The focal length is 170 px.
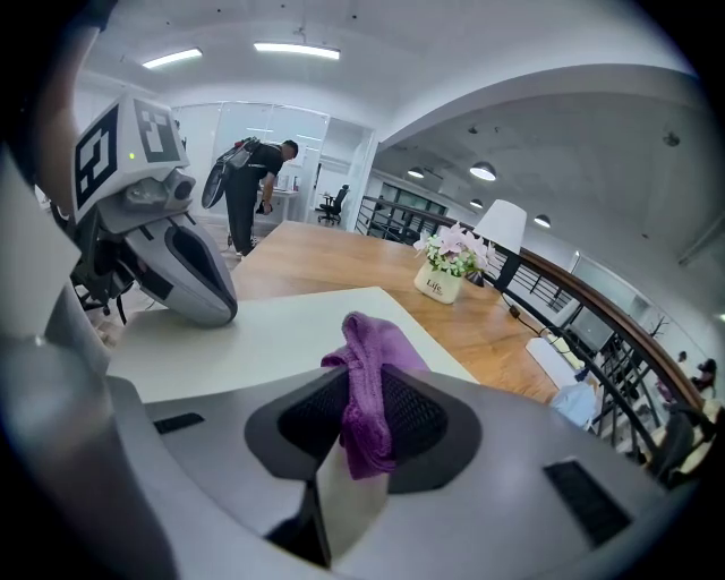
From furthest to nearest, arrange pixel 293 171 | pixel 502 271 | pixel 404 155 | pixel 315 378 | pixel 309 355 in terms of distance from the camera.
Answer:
pixel 404 155, pixel 293 171, pixel 502 271, pixel 309 355, pixel 315 378

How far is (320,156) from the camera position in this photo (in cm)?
286.4

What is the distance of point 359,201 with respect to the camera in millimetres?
3483

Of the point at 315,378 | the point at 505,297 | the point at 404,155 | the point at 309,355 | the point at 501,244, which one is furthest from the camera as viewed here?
the point at 404,155

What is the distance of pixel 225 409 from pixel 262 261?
0.388m

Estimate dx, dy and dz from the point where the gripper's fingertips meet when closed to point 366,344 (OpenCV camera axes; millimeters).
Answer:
(8, -14, 4)

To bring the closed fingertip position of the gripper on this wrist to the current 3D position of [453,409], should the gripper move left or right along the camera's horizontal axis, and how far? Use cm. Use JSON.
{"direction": "right", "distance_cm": 4.1}

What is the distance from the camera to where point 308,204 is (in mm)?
3232

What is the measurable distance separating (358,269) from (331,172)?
4.835m

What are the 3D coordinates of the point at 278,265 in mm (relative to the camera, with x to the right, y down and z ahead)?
(-201, -46, 369)

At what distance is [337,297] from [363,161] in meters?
4.002

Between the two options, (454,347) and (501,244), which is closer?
(454,347)

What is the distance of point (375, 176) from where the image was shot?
5016 mm

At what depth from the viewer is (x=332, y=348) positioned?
15.0cm

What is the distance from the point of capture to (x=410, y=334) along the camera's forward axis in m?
0.194

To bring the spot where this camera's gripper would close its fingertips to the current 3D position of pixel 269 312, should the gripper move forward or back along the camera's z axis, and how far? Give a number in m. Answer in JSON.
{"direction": "forward", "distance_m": 0.059}

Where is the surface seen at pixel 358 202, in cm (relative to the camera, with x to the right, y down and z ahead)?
(-14.7, -180.6, 349.3)

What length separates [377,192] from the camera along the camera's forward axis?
17.364 ft

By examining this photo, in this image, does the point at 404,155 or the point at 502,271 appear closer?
the point at 502,271

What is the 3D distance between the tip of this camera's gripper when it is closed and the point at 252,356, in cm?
8.5

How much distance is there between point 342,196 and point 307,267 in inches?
179.00

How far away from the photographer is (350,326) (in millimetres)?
116

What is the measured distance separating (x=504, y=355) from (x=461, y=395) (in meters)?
0.366

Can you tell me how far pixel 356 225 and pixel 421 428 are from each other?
159.70 inches

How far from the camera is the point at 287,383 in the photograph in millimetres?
75

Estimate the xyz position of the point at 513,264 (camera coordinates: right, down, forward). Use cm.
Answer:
(78.1, -11.1, 73.5)

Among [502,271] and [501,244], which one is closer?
[501,244]
